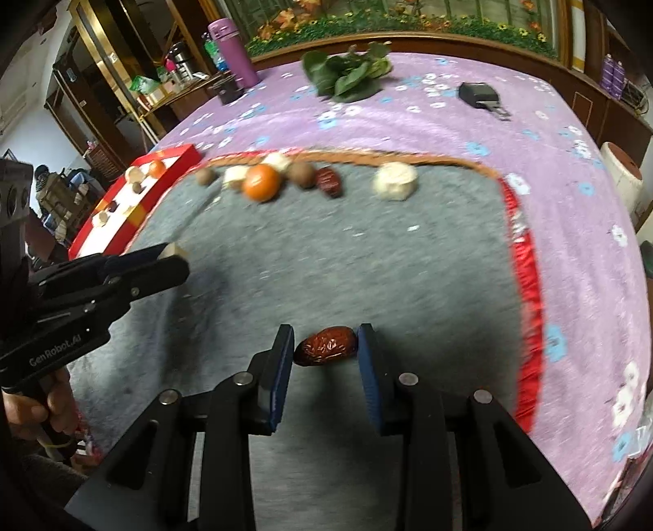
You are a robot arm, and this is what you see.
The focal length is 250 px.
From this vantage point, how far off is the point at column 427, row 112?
241 millimetres
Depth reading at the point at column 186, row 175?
287 millimetres
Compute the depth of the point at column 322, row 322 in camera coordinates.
145 millimetres
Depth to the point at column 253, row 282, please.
172 millimetres
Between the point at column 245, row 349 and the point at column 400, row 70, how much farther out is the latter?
192 millimetres
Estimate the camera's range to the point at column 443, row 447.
46 millimetres
